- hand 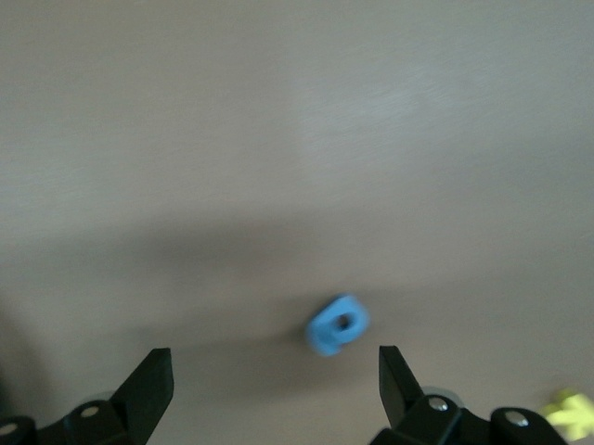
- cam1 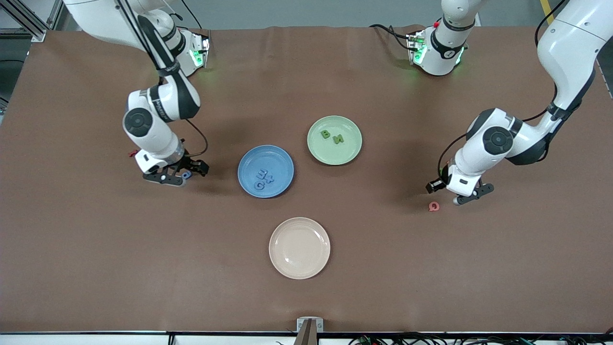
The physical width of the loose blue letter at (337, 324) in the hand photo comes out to 25 millimetres.
